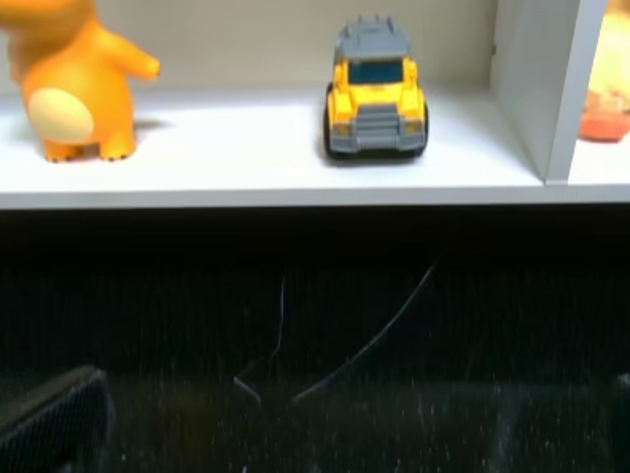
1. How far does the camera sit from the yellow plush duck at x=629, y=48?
12.7 inches
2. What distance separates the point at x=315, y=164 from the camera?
12.6 inches
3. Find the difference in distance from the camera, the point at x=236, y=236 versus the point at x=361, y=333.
4.2 inches
